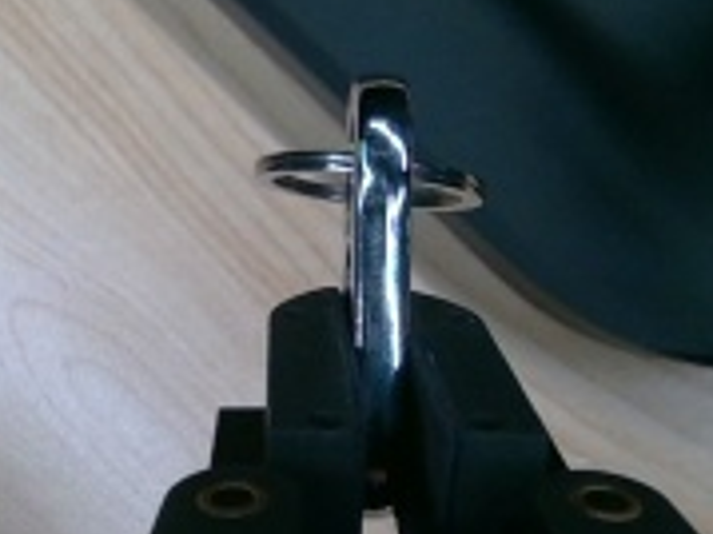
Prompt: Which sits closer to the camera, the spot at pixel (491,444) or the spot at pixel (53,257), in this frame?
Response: The spot at pixel (491,444)

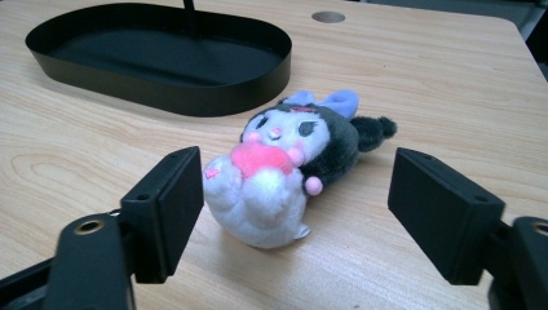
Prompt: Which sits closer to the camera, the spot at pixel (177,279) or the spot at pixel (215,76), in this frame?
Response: The spot at pixel (177,279)

